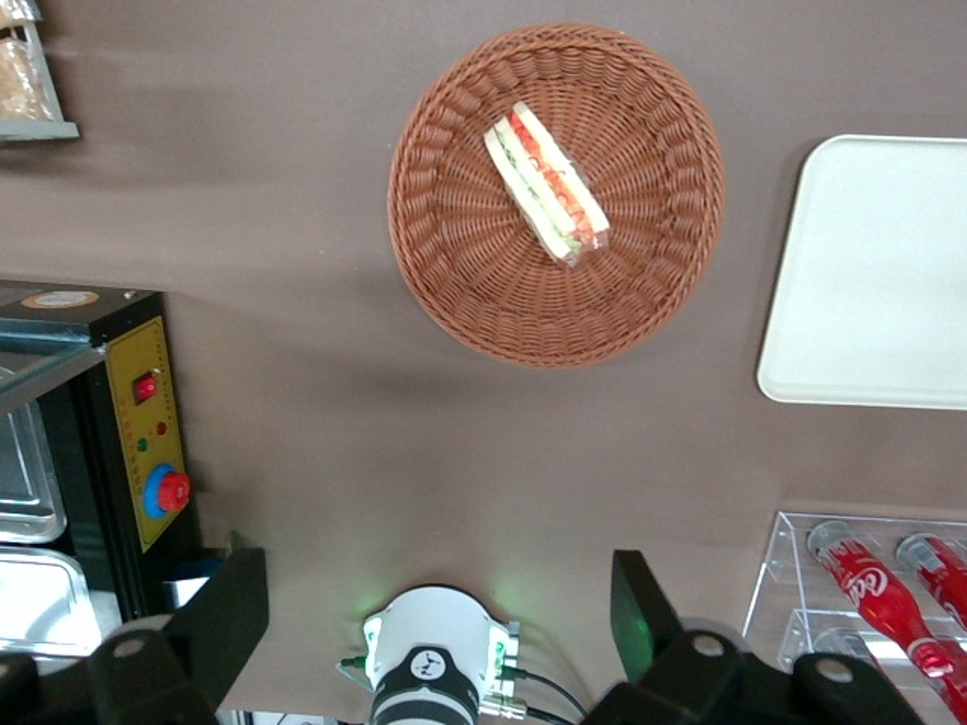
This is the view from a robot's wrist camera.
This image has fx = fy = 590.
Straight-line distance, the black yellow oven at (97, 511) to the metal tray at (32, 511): 10 centimetres.
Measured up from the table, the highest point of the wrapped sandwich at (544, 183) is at 13 centimetres.
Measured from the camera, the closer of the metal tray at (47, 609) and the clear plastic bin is the metal tray.
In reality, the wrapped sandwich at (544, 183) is 5 centimetres wide.
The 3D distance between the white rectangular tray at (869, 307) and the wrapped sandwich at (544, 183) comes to 37 centimetres.
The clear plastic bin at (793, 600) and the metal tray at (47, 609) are 86 centimetres apart.
